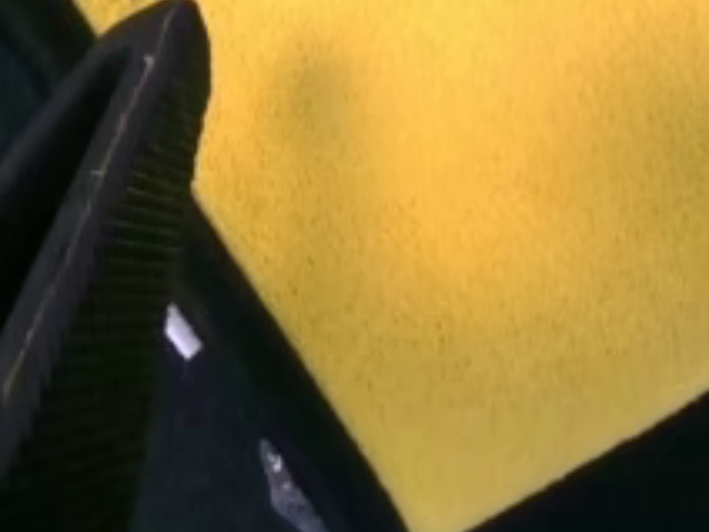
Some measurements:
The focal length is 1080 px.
Prompt: distance camera the spot at pixel (68, 255)
Response: 3.6 in

Prompt: Work out how far the spot at pixel (302, 78) is from the spot at pixel (239, 202).
Response: 0.8 in

Prompt: In three-dimensional space, how far apart are the spot at pixel (436, 71) and the spot at pixel (68, 255)?
Response: 3.3 in

Prompt: What distance separates the spot at pixel (255, 436) from the camera?
Response: 7.4 in

Prompt: How far are the spot at pixel (255, 436) and the spot at pixel (439, 466) from each other?
Response: 1.6 in

Prompt: How much distance separates the camera from the spot at pixel (439, 466)?
Response: 6.3 in

Prompt: Which of the spot at pixel (28, 356) and the spot at pixel (436, 71) is at the greater distance from the camera?
Response: the spot at pixel (436, 71)

